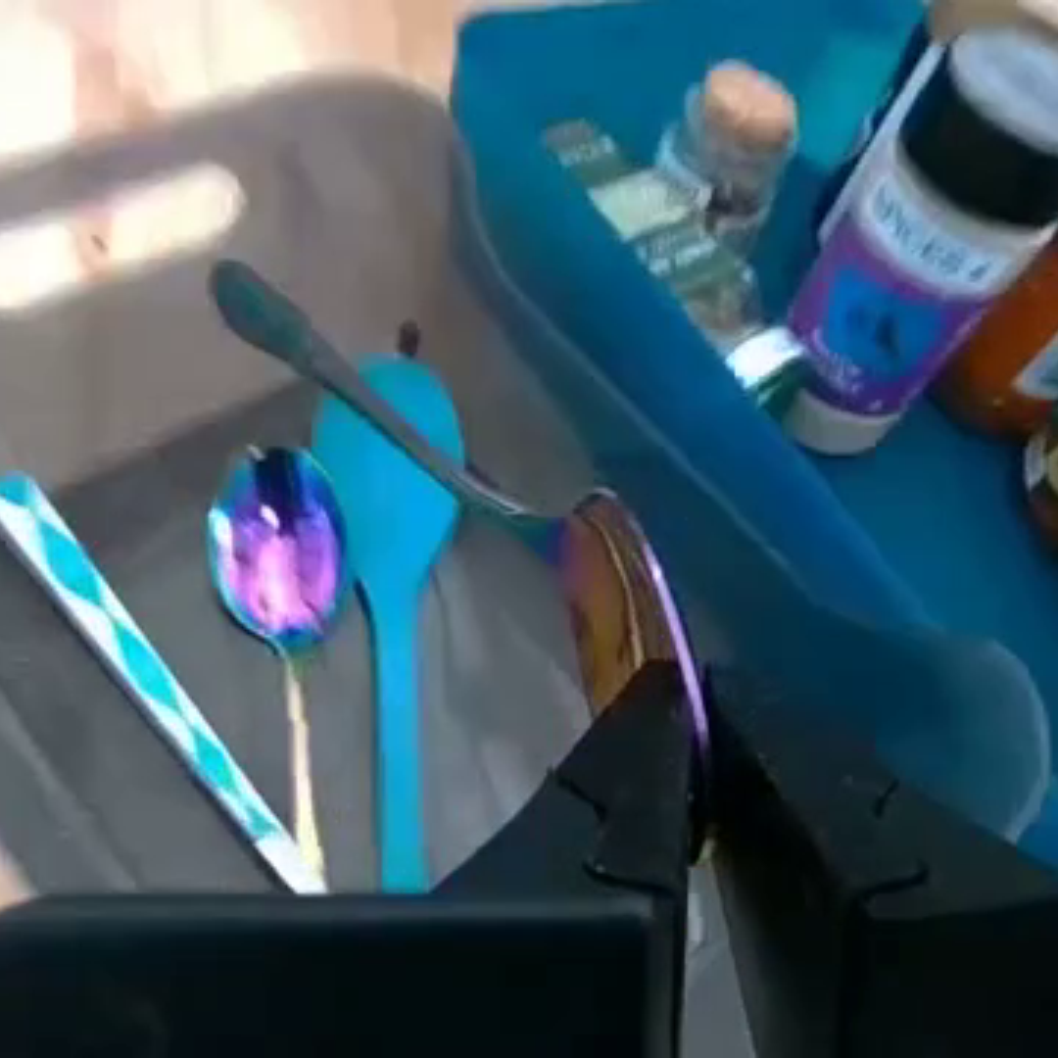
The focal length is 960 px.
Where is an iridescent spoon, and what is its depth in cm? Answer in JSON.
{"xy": [277, 527], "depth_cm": 21.7}
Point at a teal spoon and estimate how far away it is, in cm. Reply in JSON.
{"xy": [401, 509], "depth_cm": 23.7}
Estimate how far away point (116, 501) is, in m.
0.212
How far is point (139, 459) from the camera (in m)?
0.209
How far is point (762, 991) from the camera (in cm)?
7.9
